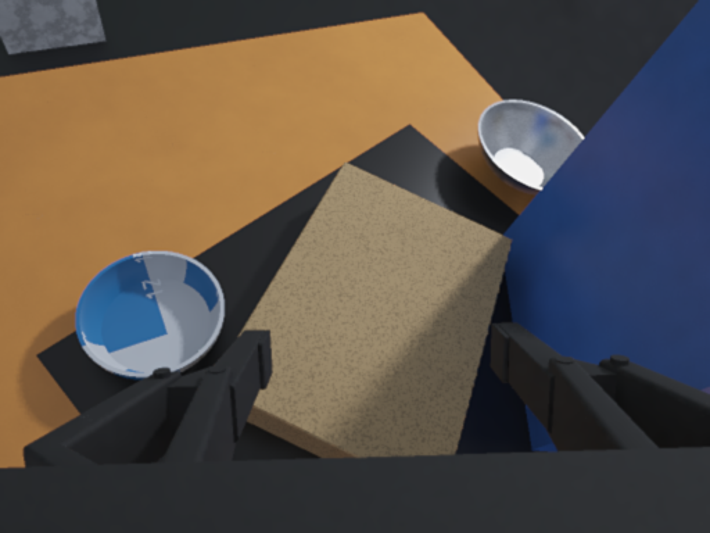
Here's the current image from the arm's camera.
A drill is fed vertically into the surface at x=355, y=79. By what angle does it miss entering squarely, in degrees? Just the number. 0
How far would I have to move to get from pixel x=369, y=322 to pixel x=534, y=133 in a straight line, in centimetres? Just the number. 24.8
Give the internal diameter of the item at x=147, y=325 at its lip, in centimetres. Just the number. 6.7
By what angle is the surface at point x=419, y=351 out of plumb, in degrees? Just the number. 90
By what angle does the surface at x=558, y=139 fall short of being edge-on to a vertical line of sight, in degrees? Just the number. 39
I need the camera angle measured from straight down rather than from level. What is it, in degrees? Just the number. 33
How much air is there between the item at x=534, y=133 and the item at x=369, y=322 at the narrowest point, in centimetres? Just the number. 5.6
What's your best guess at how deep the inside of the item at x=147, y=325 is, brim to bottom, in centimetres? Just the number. 1.8
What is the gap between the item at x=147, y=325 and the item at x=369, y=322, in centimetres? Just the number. 1.2
